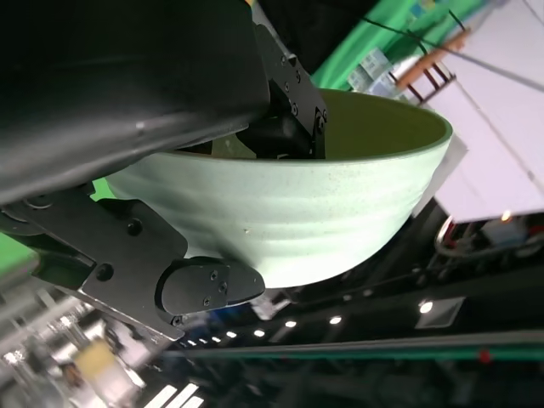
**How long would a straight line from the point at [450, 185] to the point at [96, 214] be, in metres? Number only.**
2.29

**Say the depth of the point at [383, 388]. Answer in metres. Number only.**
3.43

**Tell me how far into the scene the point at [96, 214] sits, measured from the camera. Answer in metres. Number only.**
0.08

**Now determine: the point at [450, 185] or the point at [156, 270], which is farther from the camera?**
point at [450, 185]

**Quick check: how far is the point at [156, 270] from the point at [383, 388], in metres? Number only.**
4.00

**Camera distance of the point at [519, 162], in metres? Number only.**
1.65

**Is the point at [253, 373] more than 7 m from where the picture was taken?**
No.

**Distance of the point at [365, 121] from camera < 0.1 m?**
No.

